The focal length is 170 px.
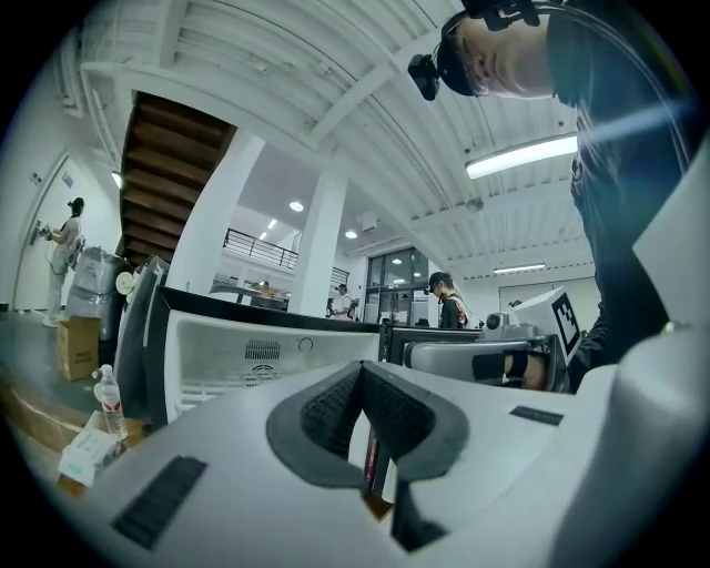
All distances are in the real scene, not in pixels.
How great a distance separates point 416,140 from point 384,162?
436 mm

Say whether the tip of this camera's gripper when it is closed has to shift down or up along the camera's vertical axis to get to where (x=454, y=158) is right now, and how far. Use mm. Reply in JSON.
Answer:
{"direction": "up", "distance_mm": 1363}

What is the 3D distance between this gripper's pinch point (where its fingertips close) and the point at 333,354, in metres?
0.371

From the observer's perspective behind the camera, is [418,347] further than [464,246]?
No

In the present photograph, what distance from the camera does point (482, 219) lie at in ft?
7.245

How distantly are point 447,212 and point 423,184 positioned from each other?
597mm

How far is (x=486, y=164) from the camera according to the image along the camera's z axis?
1.040m

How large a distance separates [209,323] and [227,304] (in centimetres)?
3.1

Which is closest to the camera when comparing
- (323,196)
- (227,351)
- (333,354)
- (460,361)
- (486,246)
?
(460,361)

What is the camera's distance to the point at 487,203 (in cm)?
178.2

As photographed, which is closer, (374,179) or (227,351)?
(227,351)

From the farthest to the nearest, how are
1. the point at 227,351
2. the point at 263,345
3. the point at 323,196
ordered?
the point at 323,196 → the point at 263,345 → the point at 227,351

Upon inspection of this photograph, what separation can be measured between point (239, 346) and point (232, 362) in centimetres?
3.9

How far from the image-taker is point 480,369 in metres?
0.095

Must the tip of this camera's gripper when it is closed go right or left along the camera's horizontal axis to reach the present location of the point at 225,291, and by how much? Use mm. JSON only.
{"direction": "left", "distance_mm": 1068}

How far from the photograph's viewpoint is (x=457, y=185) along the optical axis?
1.736 metres

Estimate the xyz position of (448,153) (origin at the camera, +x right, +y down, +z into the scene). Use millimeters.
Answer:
(945, -1330, 1348)

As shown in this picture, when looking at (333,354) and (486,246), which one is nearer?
(333,354)

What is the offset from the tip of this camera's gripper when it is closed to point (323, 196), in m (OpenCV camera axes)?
(-0.290, -0.772, 1.195)

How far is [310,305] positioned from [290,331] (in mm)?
932

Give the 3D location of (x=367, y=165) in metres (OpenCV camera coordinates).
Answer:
(0.124, -1.348, 1.707)

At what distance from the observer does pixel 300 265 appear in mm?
1228

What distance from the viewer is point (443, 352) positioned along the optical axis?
0.366 ft

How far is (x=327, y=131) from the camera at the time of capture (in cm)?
115.7

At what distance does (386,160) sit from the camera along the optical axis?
1608 millimetres

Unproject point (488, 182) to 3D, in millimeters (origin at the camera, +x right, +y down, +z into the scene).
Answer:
(1611, -1225, 1558)

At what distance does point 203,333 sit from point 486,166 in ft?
6.475
